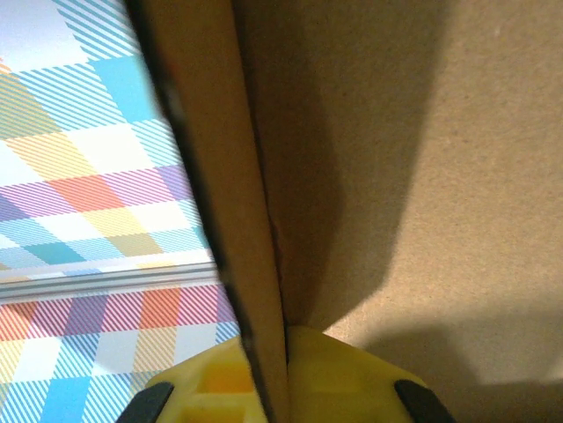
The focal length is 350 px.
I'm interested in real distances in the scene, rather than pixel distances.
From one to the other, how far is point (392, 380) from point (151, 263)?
30.56 inches

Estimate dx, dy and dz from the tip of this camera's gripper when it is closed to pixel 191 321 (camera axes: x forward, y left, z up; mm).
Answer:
(656, 189, -200)

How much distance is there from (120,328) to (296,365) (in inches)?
31.69

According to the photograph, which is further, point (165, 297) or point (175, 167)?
point (165, 297)

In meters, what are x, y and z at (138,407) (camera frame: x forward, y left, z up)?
(0.057, 0.023, -0.032)

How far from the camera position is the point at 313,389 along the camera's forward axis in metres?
0.060

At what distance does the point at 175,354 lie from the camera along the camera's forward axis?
2.343 ft

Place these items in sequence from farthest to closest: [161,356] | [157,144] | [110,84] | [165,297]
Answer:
1. [165,297]
2. [161,356]
3. [157,144]
4. [110,84]

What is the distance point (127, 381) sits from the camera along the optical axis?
69.7cm

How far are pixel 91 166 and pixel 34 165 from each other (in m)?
0.079

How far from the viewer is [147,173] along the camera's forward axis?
0.526m

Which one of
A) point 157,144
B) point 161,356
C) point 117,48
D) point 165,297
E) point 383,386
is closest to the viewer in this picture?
point 383,386

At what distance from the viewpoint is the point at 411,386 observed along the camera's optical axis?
6.1cm

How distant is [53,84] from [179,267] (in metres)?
0.484

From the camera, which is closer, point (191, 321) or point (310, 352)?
point (310, 352)

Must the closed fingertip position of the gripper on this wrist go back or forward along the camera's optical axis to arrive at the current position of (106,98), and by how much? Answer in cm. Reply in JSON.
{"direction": "forward", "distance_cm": 31.8}

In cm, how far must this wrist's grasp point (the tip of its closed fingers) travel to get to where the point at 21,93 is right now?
46.1

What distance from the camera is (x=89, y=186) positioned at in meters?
0.543

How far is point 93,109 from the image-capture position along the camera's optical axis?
42.3cm

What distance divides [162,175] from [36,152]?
0.169 metres

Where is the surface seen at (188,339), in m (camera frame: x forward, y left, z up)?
(0.728, 0.188, -0.268)

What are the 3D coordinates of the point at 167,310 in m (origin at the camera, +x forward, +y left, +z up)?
(0.768, 0.245, -0.218)

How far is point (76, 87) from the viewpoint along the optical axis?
396 millimetres

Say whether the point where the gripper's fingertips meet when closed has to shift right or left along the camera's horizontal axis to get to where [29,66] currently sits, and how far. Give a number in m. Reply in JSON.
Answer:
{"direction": "left", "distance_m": 0.270}

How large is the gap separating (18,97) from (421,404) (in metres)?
0.504

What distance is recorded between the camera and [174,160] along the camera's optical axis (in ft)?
1.663

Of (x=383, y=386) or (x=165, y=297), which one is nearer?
(x=383, y=386)
